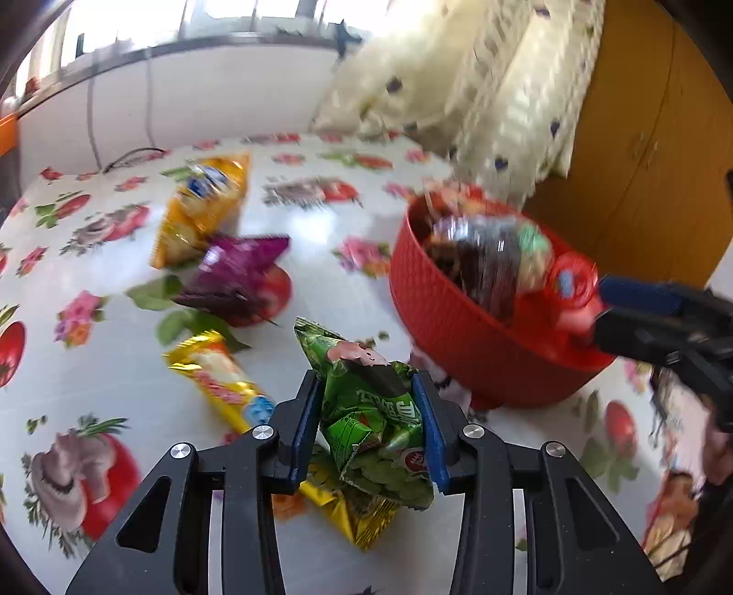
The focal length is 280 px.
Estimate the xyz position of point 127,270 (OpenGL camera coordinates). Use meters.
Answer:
(-0.192, 0.030, -0.167)

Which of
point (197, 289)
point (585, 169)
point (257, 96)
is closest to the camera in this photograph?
point (197, 289)

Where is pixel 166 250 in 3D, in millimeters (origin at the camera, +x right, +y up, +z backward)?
(-142, 41, -163)

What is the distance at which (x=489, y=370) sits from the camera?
0.14 metres

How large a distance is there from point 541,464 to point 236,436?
5.10 inches

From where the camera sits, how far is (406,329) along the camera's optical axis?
19.1cm

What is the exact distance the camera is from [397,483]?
0.09 meters

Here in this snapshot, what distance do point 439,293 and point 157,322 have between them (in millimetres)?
176

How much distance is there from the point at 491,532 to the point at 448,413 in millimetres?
49

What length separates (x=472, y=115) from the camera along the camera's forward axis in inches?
22.23

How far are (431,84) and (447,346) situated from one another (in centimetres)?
65.4

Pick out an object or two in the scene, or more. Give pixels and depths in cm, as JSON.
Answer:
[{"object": "long yellow bar", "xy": [220, 380], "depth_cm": 11.5}, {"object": "red bowl", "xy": [458, 330], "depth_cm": 14.6}, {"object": "purple packet", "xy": [238, 274], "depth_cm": 15.2}, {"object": "green snack packet", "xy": [371, 412], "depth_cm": 9.4}, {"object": "yellow snack bag", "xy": [201, 214], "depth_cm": 16.8}]

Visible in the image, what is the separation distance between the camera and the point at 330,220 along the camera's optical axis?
0.875 ft

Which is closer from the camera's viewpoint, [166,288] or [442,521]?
[442,521]

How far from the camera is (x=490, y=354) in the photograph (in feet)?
0.46

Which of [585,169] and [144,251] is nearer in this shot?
[144,251]

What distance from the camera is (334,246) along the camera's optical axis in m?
0.24

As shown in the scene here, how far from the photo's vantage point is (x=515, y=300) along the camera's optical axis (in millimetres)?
170
